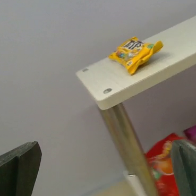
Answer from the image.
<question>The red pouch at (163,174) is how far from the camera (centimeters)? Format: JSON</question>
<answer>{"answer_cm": 41.5}</answer>
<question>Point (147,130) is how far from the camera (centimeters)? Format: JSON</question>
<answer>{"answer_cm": 65.3}</answer>
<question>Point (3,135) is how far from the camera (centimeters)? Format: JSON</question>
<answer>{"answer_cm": 58.1}</answer>
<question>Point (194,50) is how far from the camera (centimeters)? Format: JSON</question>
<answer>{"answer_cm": 30.9}</answer>
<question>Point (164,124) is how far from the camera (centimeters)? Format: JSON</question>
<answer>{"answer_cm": 65.9}</answer>
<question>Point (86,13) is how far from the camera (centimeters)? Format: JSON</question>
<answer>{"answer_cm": 53.5}</answer>
